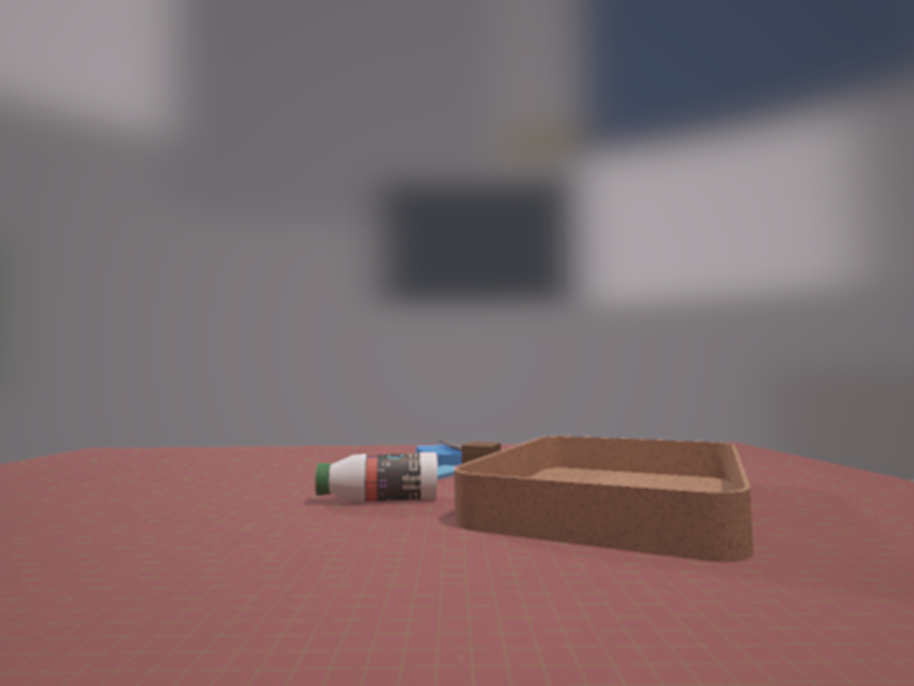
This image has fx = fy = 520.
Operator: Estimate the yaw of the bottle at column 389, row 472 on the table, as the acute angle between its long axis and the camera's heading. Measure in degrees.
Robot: 84 degrees.
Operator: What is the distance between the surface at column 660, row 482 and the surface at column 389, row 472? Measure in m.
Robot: 0.297 metres.
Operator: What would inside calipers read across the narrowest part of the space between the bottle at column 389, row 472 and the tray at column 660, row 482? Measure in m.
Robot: 0.039 metres.
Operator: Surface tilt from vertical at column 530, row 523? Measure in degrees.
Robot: 0 degrees.
